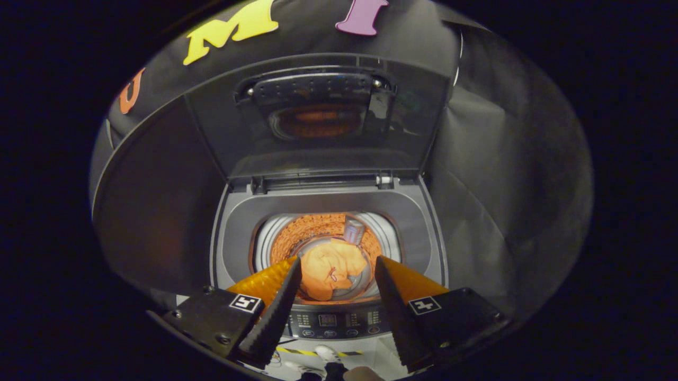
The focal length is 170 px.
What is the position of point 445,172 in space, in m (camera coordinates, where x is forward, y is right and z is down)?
(0.569, 0.392, -0.092)

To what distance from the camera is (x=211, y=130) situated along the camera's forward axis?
18.7cm

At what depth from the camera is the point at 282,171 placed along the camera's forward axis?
279mm

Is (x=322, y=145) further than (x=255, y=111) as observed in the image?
Yes

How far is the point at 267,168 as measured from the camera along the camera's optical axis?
0.272m

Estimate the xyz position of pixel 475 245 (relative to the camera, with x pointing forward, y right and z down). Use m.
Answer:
(0.462, 0.491, 0.224)

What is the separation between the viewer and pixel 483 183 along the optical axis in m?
0.417

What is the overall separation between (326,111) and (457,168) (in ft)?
1.748

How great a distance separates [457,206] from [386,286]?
60.0 centimetres

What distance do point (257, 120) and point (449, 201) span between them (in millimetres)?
675

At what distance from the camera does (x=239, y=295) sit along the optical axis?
6.2 centimetres

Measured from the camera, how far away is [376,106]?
19.5cm

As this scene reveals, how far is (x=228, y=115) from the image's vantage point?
6.90 inches

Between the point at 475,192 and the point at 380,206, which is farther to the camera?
the point at 475,192

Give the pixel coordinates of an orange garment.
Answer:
(329,270)

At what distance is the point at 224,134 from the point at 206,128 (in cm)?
3.8

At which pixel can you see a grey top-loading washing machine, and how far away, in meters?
(233, 223), 0.273 meters

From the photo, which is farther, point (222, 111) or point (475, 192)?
point (475, 192)

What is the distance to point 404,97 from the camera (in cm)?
18.2
